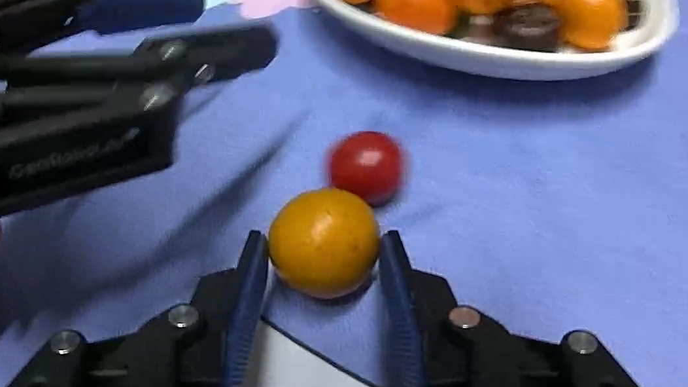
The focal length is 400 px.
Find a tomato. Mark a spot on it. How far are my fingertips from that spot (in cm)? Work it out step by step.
Where the fingertips would meet: at (325, 249), depth ≈ 12.9 cm
Tomato: at (367, 161), depth ≈ 14.5 cm
Ahead = object depth − fingertip depth = 14.5 − 12.9 = 1.6 cm
Right of the fingertips ≈ 1.5 cm
Down from the fingertips ≈ -2.8 cm
Straight-line distance = √(ahead² + right² + down²) = √(1.6² + 1.5² + (-2.8)²) = 3.6 cm
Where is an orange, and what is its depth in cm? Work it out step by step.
Position in the image: (323, 241)
Edges: (269, 243), (378, 243)
Size in pixels = 378 − 269 = 109 px
Real size ≈ 3.4 cm
Depth = focal length × real size / size in pixels = 400 × 3.4 / 109 = 12.5 cm
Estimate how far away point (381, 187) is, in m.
0.145
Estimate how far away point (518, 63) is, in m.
0.151
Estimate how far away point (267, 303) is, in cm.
13.9
